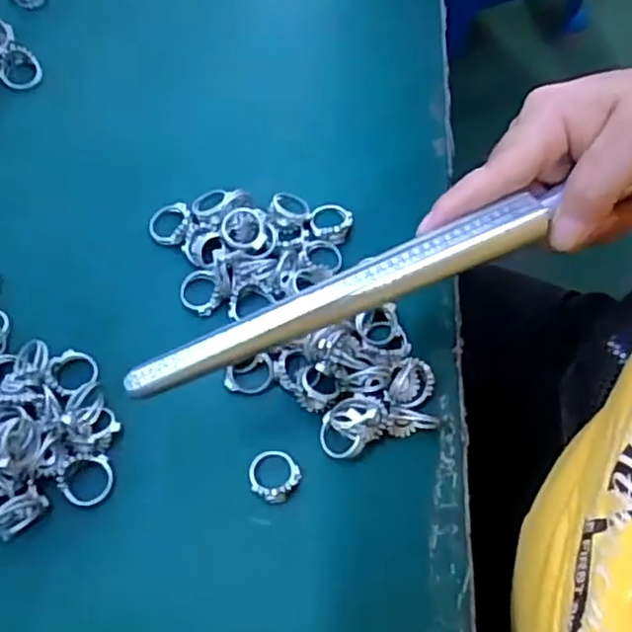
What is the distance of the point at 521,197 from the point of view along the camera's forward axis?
287 millimetres

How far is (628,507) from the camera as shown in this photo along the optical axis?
9.15 inches

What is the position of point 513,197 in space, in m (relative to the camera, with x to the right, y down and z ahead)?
(0.085, -0.051, 0.286)

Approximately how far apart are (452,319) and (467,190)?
2.85 inches

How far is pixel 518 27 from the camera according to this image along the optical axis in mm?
1161

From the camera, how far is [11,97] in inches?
15.15

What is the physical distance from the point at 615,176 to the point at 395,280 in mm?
100

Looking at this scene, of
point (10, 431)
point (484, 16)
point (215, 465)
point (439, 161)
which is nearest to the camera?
point (10, 431)

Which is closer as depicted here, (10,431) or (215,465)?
(10,431)

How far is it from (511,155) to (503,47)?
3.364ft

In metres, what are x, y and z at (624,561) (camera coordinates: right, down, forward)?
(0.103, 0.082, 0.222)

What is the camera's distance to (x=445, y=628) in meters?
0.27

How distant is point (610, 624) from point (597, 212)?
6.20 inches

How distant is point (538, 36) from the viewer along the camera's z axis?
1.19m

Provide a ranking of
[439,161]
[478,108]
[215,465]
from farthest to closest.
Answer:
[478,108] → [439,161] → [215,465]

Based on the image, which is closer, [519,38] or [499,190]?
[499,190]

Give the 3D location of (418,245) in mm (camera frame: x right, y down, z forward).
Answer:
(42, -29, 271)

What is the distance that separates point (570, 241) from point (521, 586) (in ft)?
0.56

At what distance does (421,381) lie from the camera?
12.07 inches

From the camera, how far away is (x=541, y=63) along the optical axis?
4.079 ft

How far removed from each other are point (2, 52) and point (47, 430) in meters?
0.23

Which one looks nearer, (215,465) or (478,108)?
(215,465)

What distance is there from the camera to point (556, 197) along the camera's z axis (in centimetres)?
29.2
